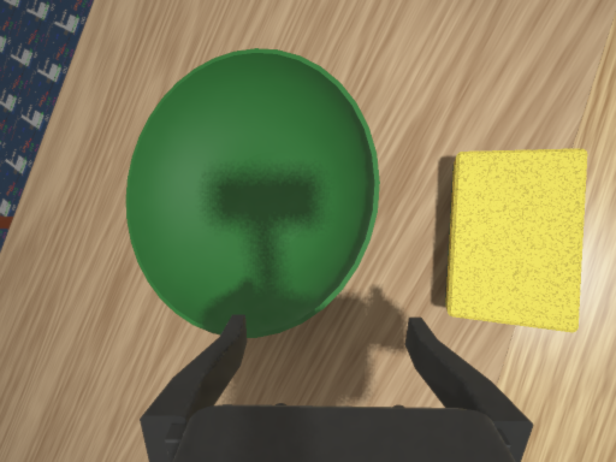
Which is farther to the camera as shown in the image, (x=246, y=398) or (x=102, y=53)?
(x=102, y=53)

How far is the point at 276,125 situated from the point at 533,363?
0.244 metres

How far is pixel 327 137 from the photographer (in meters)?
0.241

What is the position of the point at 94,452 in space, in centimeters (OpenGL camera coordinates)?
(-21.6, -22.5, -33.1)

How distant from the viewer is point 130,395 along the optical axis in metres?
0.317

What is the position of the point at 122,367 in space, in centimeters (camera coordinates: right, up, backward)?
(-18.3, -13.4, -32.2)

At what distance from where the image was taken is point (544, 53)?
20.9 centimetres

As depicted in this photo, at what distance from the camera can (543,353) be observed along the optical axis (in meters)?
0.204

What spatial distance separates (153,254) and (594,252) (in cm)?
30.3

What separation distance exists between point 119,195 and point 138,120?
0.253 ft

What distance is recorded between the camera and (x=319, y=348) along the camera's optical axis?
0.254 metres

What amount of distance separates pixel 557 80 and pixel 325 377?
25.7 cm

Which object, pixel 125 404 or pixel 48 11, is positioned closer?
pixel 125 404

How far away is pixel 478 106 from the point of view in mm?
222

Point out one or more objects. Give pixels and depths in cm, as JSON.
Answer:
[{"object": "bowl", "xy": [253, 191], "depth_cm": 27.4}, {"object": "sponge", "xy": [517, 237], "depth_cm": 18.6}]

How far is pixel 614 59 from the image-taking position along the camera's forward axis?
19.7cm

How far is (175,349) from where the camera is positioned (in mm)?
301

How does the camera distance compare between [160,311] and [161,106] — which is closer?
[161,106]
